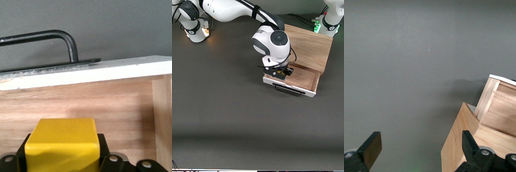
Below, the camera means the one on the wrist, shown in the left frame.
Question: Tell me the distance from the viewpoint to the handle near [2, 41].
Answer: 15.7 centimeters

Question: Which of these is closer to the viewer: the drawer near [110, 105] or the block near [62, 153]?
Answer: the block

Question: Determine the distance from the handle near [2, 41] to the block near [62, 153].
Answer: 11.2 centimeters

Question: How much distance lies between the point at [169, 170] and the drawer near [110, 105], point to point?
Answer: 8.6 centimeters

